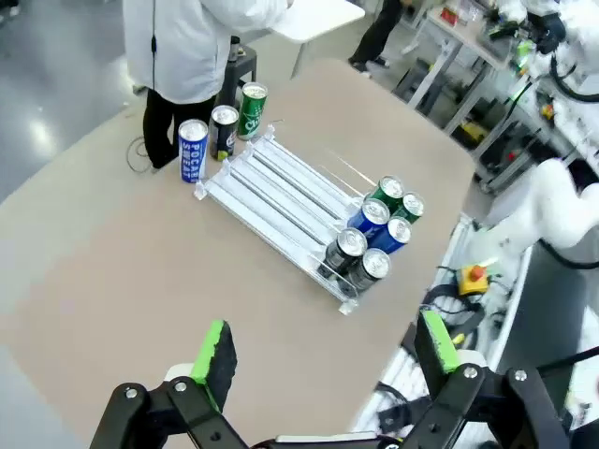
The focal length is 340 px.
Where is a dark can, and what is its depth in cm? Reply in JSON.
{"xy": [226, 116], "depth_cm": 61.9}
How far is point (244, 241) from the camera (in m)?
0.64
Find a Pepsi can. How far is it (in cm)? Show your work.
Position in the image: (394, 236)
Endpoints: (382, 228), (402, 246)
Size in pixels = √((402 − 382)² + (246 − 228)²) = 27 px
Real size ≈ 4.5 cm
Depth = focal length × real size ÷ size in pixels = 340 × 4.5 ÷ 27 = 56.7 cm
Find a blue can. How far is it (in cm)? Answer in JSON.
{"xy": [192, 130], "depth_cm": 56.5}
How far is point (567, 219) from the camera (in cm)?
61.4
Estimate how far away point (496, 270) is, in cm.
89.5
